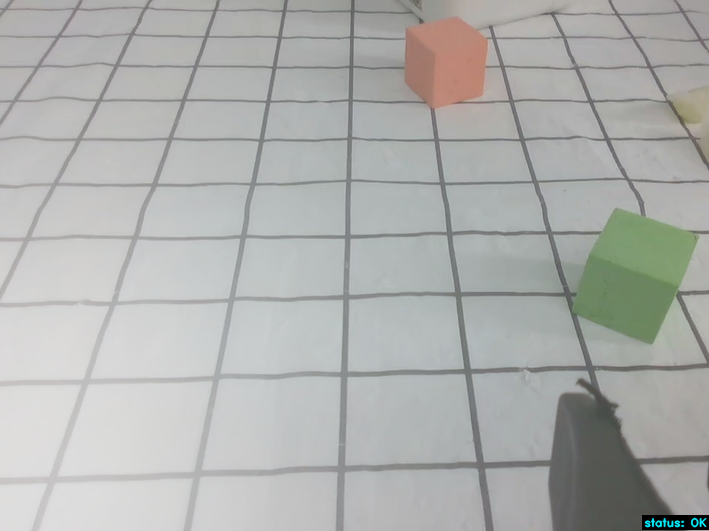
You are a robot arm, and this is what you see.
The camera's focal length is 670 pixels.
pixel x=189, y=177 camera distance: 0.343m.
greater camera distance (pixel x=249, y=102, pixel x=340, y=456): Pixel x=249, y=102.
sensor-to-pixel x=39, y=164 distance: 0.352m.
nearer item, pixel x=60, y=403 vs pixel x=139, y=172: Pixel x=60, y=403.
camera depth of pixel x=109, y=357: 0.260m.
